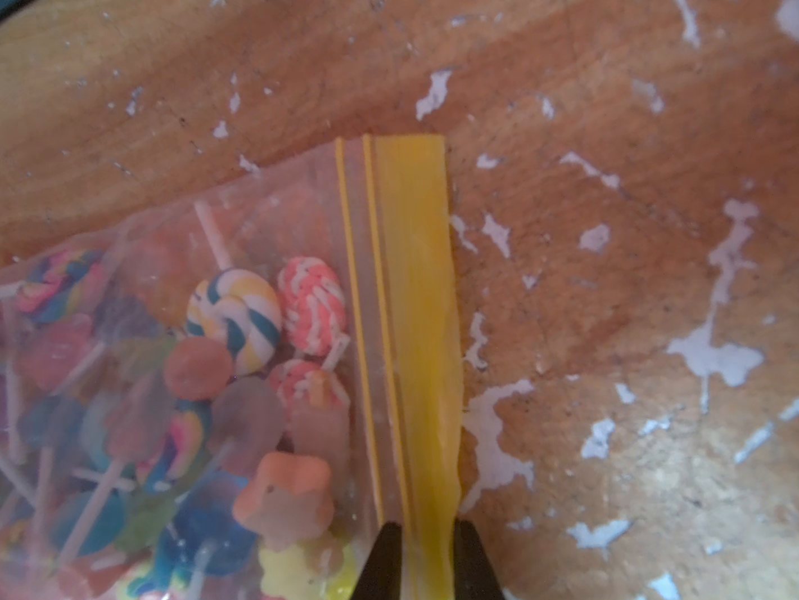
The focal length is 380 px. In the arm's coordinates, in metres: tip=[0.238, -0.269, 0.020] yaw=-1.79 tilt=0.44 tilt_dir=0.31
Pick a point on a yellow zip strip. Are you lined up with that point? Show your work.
Yellow zip strip: at (374, 456)
Going straight down, the gripper lands at: (424, 529)
Error right in the image: about -0.013 m
Error up in the image: about 0.018 m
Image right, in the arm's axes = (cos(yaw), sin(yaw)) = (cos(-1.79), sin(-1.79)) = (-0.217, -0.976)
Image up, in the arm's axes = (-sin(yaw), cos(yaw)) = (0.976, -0.217)
Move = error right * image right + error up * image up = -0.013 * (-0.217, -0.976) + 0.018 * (0.976, -0.217) = (0.020, 0.009) m
Target = tip + move = (0.238, -0.269) + (0.020, 0.009) = (0.258, -0.260) m
Length of the move = sqrt(0.020^2 + 0.009^2) = 0.022 m
Lined up (within 0.02 m)? 0.022 >= 0.02, so no
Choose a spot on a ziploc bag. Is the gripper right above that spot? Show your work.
Ziploc bag: at (247, 343)
Going straight down, the gripper lands at: (424, 529)
Error right in the image: about -0.047 m
Error up in the image: about 0.046 m
Image right, in the arm's axes = (cos(yaw), sin(yaw)) = (cos(-1.79), sin(-1.79)) = (-0.217, -0.976)
Image up, in the arm's axes = (-sin(yaw), cos(yaw)) = (0.976, -0.217)
Move = error right * image right + error up * image up = -0.047 * (-0.217, -0.976) + 0.046 * (0.976, -0.217) = (0.055, 0.036) m
Target = tip + move = (0.238, -0.269) + (0.055, 0.036) = (0.293, -0.233) m
Length of the move = sqrt(0.055^2 + 0.036^2) = 0.066 m
Lined up (within 0.02 m)? 0.066 >= 0.02, so no
